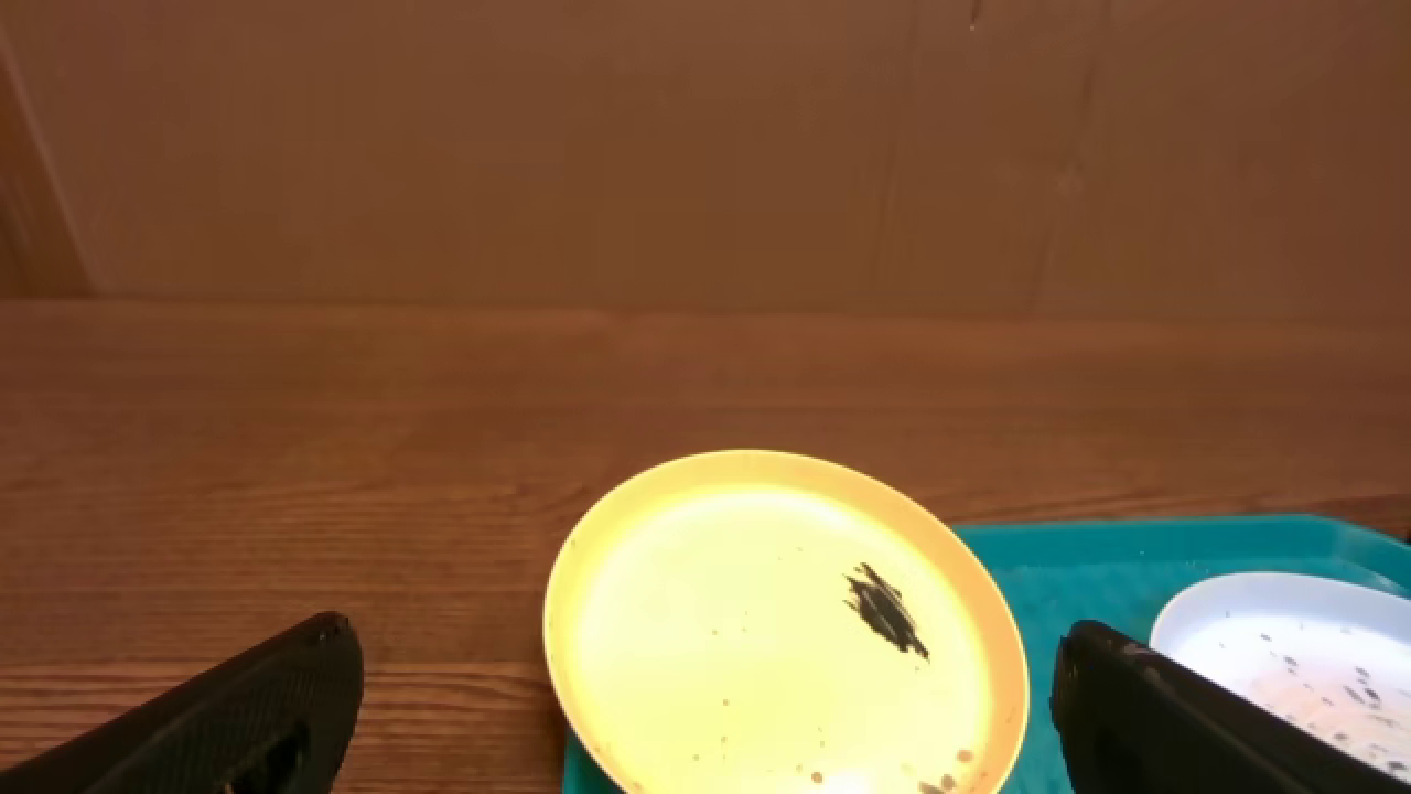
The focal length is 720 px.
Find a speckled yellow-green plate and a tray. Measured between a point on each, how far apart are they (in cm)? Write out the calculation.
Speckled yellow-green plate: at (785, 651), depth ≈ 28.2 cm
Tray: at (1074, 570), depth ≈ 34.9 cm
Offset in the image plane ≈ 15.0 cm
Depth offset = 34.9 - 28.2 = 6.7 cm
Straight-line distance = sqrt(offset in the image plane^2 + depth offset^2) = sqrt(15.0^2 + 6.7^2) = 16.4 cm
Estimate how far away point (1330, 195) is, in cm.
59.4
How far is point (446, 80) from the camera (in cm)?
52.2
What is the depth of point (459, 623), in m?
0.31
